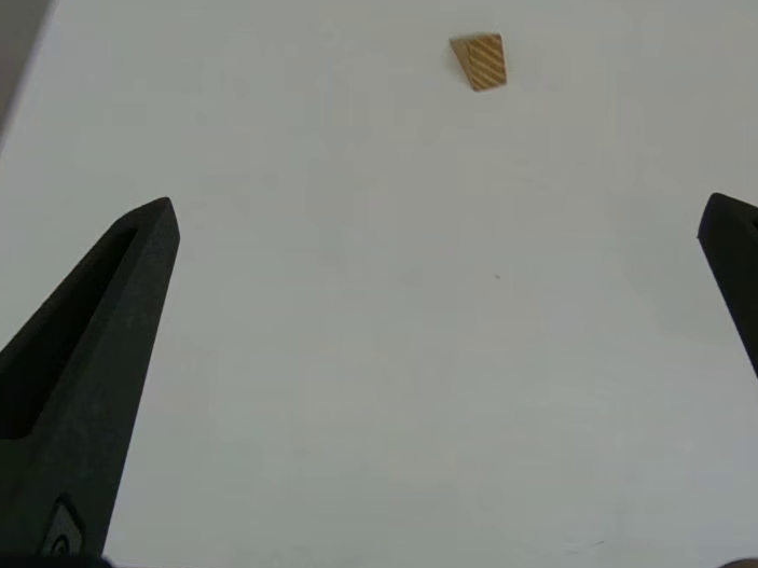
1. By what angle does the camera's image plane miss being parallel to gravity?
68°
